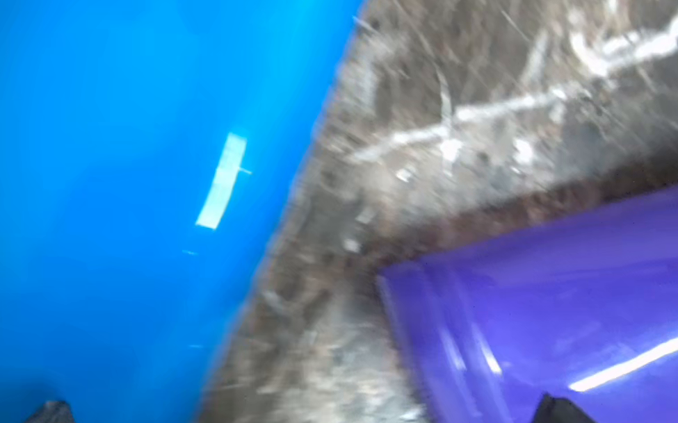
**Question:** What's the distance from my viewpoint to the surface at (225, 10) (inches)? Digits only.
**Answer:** 4.3

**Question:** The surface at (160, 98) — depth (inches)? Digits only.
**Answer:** 4.3

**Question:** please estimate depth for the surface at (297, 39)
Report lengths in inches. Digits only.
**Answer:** 4.5

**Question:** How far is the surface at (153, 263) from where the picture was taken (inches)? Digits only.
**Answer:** 4.3

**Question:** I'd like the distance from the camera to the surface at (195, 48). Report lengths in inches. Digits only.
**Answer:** 4.3

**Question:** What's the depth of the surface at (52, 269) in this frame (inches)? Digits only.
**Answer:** 4.1

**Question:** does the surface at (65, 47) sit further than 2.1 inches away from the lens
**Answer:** Yep

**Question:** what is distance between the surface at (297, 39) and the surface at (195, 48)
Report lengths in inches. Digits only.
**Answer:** 1.0

